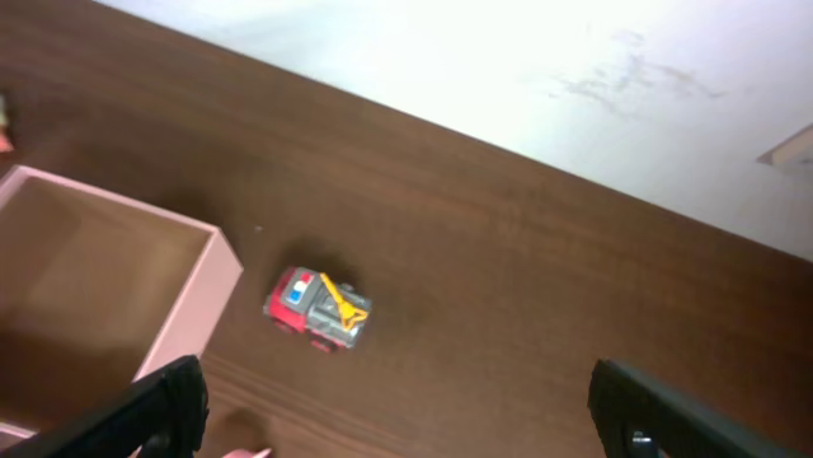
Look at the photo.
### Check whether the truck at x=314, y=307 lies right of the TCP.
no

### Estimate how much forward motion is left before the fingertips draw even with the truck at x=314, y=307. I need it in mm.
247 mm

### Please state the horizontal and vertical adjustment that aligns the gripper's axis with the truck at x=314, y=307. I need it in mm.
84 mm to the left, 156 mm down

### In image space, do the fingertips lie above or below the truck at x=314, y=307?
below

